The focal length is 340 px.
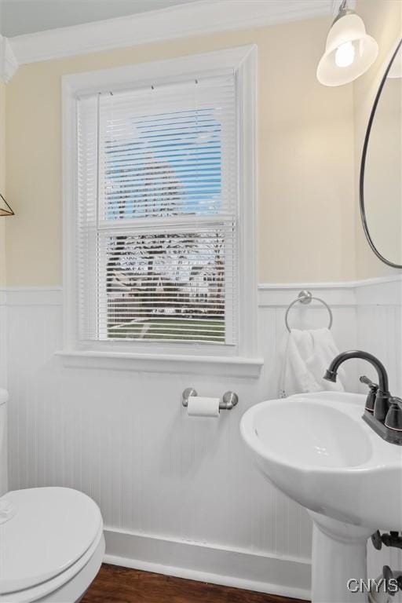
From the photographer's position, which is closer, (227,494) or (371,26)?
(371,26)

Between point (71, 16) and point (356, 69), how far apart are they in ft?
4.03

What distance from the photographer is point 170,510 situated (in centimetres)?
143

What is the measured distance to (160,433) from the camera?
1.43m

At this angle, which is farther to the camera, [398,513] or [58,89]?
[58,89]

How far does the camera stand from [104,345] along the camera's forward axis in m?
1.54

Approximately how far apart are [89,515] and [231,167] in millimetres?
1396

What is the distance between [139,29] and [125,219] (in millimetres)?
807

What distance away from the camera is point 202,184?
56.9 inches

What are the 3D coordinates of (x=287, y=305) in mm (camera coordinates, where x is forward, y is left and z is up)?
(1329, -343, -17)

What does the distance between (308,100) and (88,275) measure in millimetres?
1177

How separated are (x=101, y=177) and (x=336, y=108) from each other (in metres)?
1.03

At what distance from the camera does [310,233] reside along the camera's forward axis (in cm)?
132

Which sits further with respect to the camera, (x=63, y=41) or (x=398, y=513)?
(x=63, y=41)

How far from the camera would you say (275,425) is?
3.33 feet

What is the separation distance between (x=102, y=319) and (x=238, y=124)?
1.03 meters

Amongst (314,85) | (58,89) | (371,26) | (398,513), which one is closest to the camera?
(398,513)

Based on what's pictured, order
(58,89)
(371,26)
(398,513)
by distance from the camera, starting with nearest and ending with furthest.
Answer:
(398,513) → (371,26) → (58,89)

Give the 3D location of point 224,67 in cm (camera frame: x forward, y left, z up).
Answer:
(138, -10, 96)

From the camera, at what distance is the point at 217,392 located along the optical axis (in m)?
1.38

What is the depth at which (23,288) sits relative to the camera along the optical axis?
159 cm

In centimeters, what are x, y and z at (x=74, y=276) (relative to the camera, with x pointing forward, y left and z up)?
(153, 58, 11)

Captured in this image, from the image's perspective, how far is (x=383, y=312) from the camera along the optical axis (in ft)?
3.41
